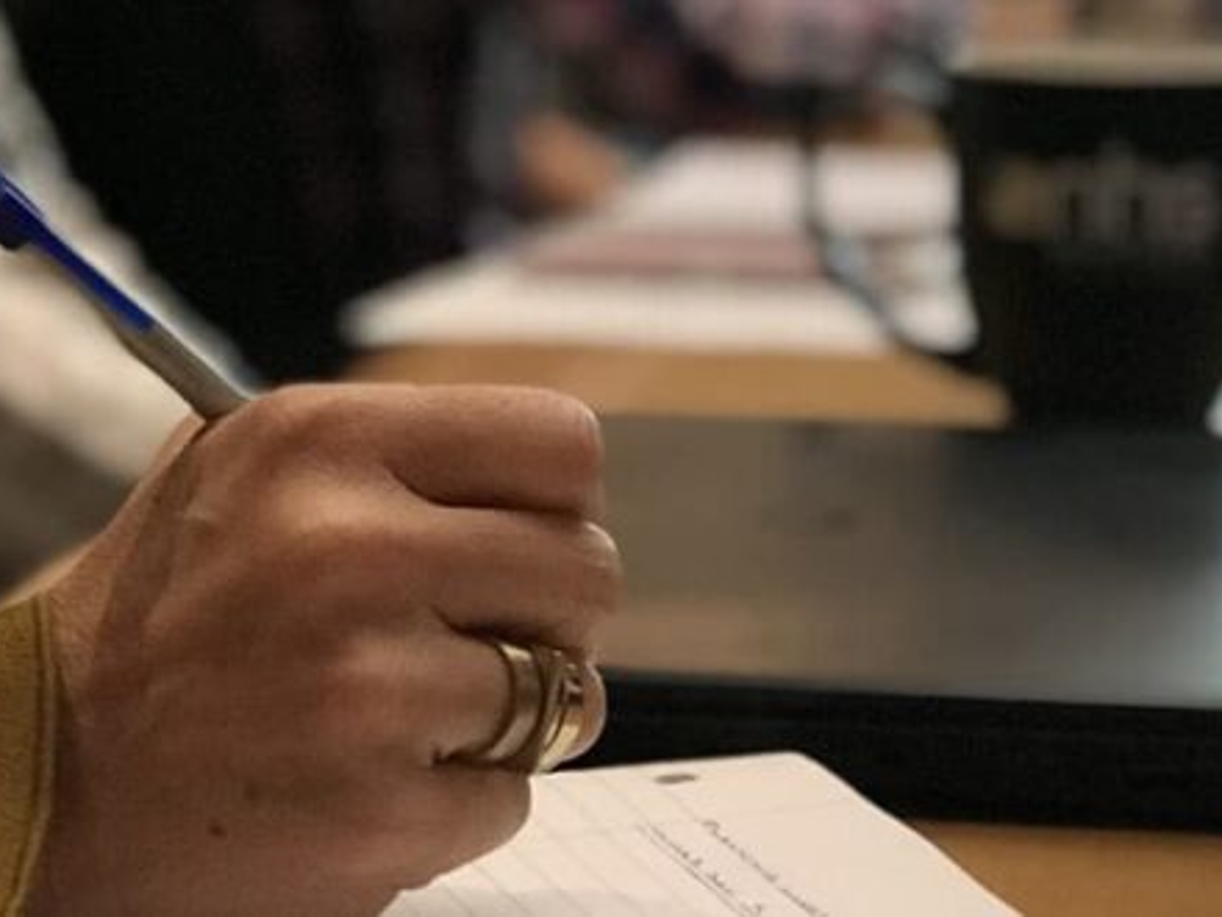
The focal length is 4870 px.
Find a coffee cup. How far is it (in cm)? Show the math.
Pixel: (1117, 220)
Opposite edges: (1084, 423), (1142, 45)
Apparent span = √((1142 - 1084)² + (423 - 45)²) = 382 px
Physical span ≈ 9.6 cm
Depth = focal length × physical span / apparent span = 4870 × 9.6 / 382 = 122.4 cm
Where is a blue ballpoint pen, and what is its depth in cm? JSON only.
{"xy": [29, 229], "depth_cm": 84.5}
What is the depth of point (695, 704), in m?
0.944
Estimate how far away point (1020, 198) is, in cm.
124.3
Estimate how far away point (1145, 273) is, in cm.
123.1
